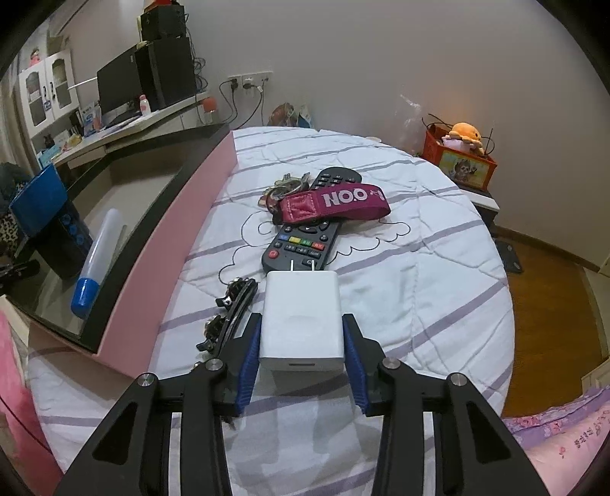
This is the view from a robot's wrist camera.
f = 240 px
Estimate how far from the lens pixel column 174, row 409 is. Estimated at 6cm.
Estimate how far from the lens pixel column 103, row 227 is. Estimated at 17cm.
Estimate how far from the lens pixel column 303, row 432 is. Estimated at 9cm.
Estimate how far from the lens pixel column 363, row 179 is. Estimated at 24cm.
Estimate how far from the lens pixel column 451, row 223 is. Estimated at 19cm.
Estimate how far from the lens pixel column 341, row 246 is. Estimated at 18cm.
